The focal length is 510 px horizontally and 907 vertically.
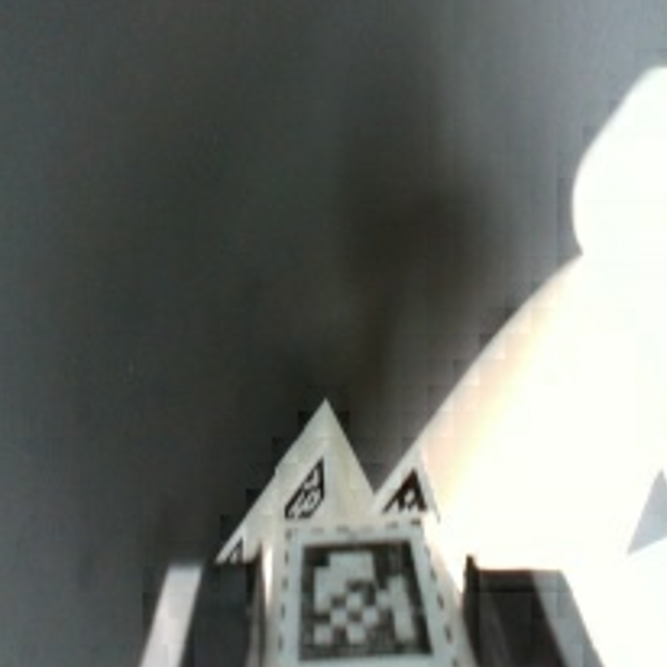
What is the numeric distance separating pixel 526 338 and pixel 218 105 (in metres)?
0.13

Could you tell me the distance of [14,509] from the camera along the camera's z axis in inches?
8.91

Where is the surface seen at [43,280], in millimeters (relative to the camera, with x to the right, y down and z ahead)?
(-120, -12, 211)

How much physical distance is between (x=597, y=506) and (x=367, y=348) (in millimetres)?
106

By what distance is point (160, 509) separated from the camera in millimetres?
232

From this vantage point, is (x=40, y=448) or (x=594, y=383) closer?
(x=594, y=383)

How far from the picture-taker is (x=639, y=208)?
0.14 metres

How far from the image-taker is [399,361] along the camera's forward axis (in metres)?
0.23

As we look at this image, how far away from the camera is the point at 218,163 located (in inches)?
8.25

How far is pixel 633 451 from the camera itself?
142mm

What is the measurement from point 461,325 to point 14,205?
189 millimetres

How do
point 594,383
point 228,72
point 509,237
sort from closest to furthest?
point 594,383 → point 228,72 → point 509,237

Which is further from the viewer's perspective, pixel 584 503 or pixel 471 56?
pixel 471 56

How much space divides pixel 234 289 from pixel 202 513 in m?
0.06

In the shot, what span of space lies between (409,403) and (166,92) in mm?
128

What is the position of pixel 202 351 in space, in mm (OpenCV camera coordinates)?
(-57, 4, 222)

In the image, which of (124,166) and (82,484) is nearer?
(124,166)

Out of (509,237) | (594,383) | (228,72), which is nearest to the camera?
(594,383)

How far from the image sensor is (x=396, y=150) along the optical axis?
0.21 meters

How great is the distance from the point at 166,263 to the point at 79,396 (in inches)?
2.01

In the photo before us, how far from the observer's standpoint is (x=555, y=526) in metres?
0.14

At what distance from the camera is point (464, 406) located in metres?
0.15

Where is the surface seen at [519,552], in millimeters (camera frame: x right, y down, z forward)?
(51, 33, 140)
